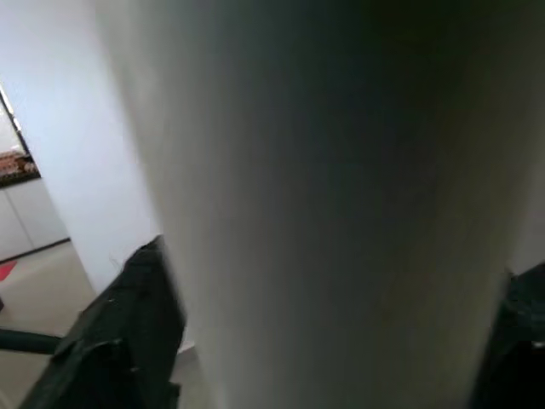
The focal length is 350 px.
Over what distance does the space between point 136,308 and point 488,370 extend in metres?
0.067

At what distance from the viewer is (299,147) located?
0.048m

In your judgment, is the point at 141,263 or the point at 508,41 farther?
the point at 141,263

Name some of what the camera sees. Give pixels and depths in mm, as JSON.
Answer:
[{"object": "leg", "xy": [340, 213], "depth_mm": 50}]

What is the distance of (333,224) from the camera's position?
50mm

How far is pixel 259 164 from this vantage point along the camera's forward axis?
52mm

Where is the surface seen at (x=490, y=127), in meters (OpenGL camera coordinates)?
(0.033, 0.011, -0.052)

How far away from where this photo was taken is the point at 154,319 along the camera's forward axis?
0.224ft

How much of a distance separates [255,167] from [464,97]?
0.031 metres

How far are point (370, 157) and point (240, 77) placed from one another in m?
0.022

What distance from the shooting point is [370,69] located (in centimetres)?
4.6

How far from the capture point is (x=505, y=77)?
0.164ft

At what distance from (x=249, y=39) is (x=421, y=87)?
0.025m

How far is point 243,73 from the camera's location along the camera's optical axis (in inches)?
1.95

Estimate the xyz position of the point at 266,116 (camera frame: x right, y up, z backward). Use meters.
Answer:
(-0.001, 0.012, -0.050)

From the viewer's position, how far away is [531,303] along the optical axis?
0.210 ft
